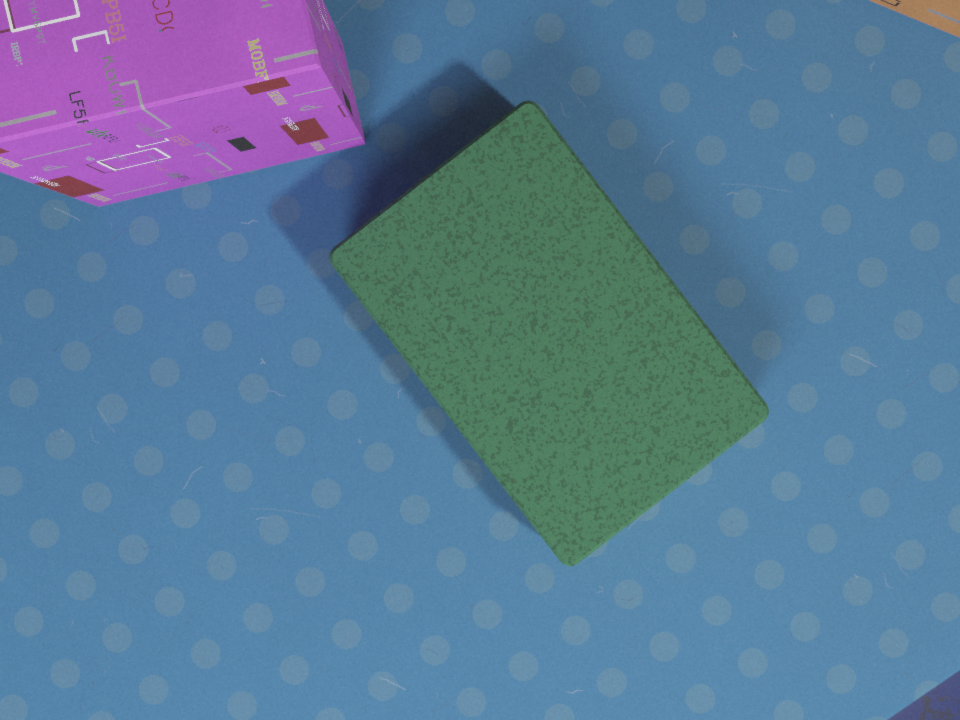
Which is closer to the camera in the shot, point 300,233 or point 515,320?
point 515,320

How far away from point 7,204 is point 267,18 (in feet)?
0.43

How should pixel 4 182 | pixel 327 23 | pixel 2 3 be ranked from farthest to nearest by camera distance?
pixel 4 182 > pixel 327 23 > pixel 2 3

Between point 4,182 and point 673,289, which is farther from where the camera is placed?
point 4,182

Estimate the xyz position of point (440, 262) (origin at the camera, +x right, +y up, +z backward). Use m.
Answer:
(-0.010, 0.025, -0.295)

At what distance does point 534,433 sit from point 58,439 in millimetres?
137

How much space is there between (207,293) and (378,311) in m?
0.06

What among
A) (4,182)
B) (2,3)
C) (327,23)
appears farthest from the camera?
(4,182)

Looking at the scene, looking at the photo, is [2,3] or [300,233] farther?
[300,233]

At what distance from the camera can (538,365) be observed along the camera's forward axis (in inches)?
11.65

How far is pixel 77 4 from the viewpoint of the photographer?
0.23 metres

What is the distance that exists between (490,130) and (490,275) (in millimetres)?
38

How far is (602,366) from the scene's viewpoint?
29.6 cm

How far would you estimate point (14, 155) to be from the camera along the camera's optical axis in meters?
0.24

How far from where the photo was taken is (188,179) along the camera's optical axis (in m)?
0.31

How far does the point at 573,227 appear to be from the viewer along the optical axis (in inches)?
11.62

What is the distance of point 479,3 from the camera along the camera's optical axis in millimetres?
320

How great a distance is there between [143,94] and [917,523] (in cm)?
23.6

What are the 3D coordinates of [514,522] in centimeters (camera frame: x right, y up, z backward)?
(1.0, -4.6, -32.2)

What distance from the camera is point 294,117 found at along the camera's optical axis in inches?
10.54

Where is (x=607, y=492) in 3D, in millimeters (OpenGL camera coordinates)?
(33, -35, -296)

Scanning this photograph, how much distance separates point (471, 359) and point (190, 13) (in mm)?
112

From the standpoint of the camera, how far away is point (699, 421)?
0.971ft
